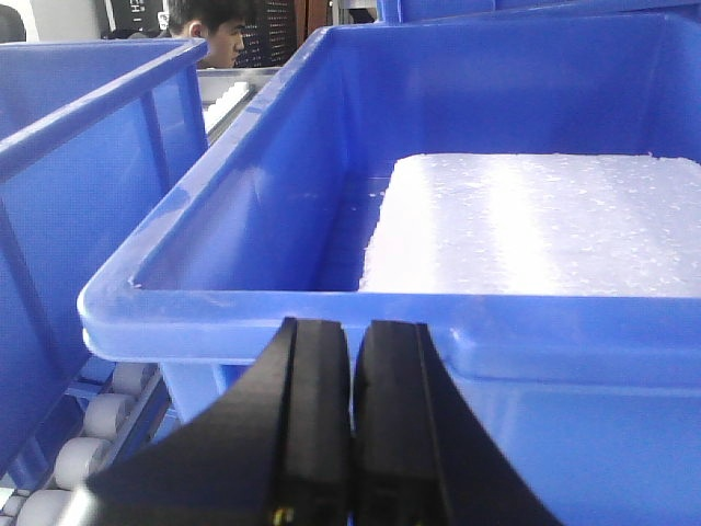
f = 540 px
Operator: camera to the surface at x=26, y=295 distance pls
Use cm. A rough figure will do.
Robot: About 30 cm from the camera.
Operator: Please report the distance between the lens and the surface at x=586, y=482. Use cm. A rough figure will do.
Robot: The surface at x=586, y=482 sits about 16 cm away.
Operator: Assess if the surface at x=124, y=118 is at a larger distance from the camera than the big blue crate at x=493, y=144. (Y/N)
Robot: N.
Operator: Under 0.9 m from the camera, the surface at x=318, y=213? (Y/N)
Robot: Y.
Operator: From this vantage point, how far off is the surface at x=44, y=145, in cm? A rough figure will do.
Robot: The camera is 30 cm from the surface at x=44, y=145.
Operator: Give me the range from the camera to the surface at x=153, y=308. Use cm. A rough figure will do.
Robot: Somewhere near 15 cm.
